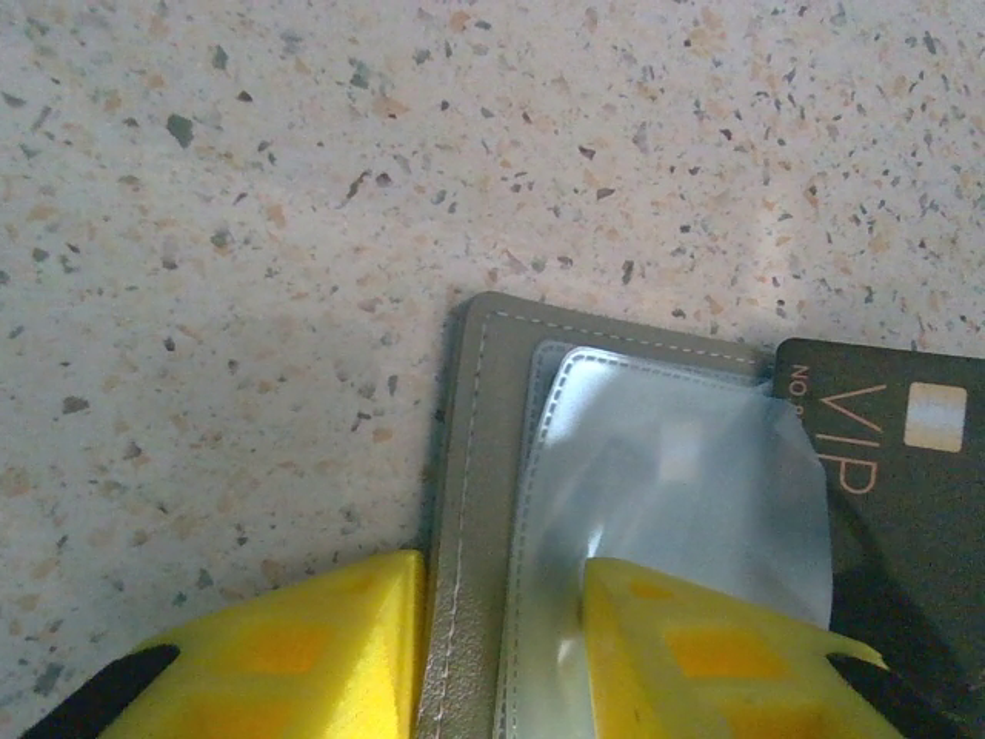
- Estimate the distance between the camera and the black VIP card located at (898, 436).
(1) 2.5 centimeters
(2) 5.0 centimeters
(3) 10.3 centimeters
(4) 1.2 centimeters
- 3
